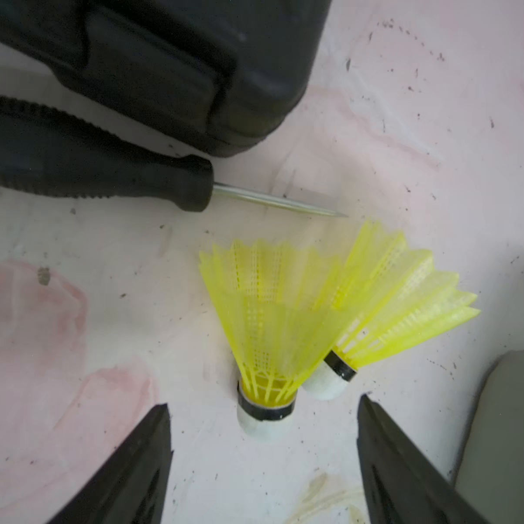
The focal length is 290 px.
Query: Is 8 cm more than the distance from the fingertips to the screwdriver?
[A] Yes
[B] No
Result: B
